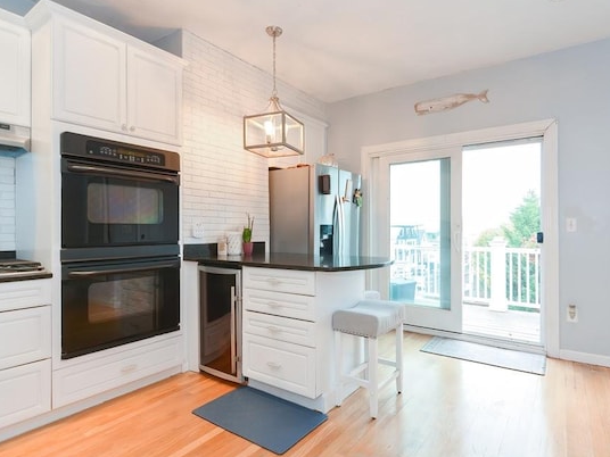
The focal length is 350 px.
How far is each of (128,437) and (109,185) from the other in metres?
1.48

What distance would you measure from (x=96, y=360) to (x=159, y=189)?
46.9 inches

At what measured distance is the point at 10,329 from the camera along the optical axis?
194 cm

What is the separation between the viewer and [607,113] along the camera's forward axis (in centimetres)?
278

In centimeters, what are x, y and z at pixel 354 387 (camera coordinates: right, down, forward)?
(35, 110, 240)

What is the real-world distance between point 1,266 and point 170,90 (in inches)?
61.4

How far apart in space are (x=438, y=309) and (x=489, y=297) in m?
1.72

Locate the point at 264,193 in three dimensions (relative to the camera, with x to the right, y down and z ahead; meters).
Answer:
(-0.41, -0.36, 3.65)

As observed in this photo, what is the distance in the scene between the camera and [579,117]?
9.50ft

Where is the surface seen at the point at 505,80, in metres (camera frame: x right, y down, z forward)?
(1.93, -1.43, 3.27)

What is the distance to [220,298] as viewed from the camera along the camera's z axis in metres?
2.59

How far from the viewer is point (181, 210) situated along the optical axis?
2.82 meters

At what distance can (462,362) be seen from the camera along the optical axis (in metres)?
2.92

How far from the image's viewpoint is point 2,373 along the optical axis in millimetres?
1905

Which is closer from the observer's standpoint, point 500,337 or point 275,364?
point 275,364

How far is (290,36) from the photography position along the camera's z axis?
9.68 feet

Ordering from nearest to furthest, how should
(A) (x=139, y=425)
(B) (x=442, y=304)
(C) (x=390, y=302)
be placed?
(A) (x=139, y=425)
(C) (x=390, y=302)
(B) (x=442, y=304)

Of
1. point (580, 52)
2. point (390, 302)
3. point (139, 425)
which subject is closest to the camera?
point (139, 425)

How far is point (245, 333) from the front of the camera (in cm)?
242

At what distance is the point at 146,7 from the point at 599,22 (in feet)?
11.1

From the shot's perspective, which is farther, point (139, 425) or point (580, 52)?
point (580, 52)

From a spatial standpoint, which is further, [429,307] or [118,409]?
[429,307]

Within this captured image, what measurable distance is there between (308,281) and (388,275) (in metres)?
2.21
